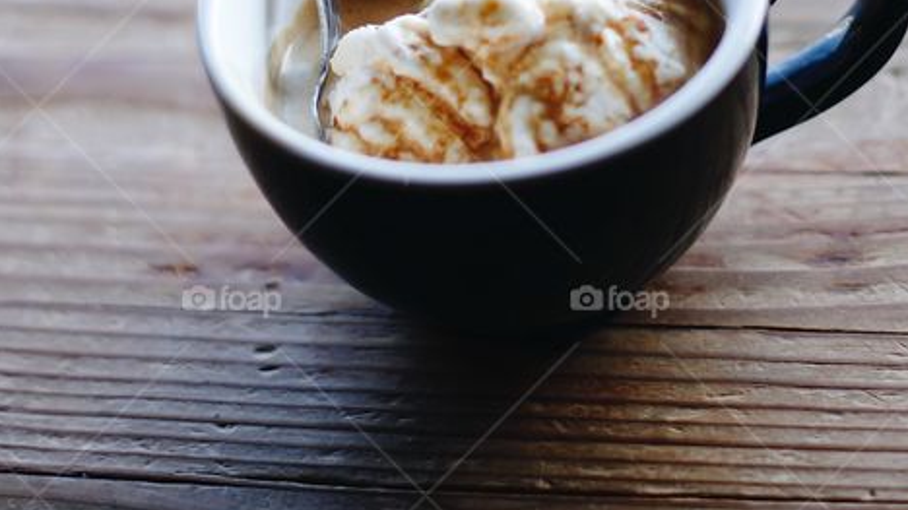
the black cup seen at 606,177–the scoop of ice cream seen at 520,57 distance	3.4cm.
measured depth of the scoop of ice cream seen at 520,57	34.7cm.
